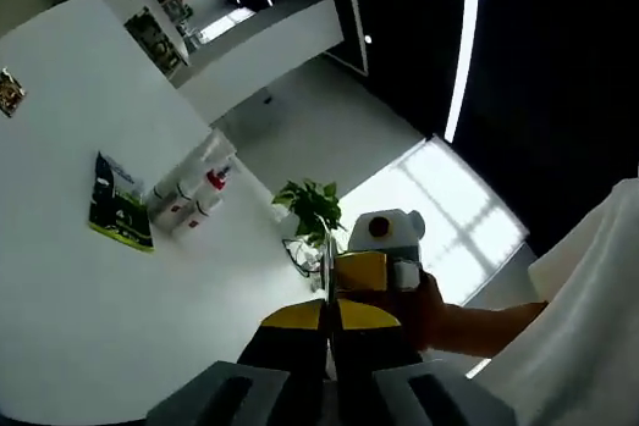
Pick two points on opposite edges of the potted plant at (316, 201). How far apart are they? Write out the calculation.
Real span ≈ 29.8 cm
Edges: (296, 222), (335, 183)
Span in pixels = √((335 - 296)² + (222 - 183)²) = 55 px
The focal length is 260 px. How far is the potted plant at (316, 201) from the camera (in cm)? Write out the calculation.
Depth = focal length × real span / span in pixels = 260 × 29.8 / 55 = 140.9 cm
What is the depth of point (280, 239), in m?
1.19
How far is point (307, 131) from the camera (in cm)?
330.9
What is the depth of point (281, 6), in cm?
259.8
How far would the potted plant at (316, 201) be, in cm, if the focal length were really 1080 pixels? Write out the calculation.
Depth = focal length × real span / span in pixels = 1080 × 29.8 / 55 = 585.2 cm
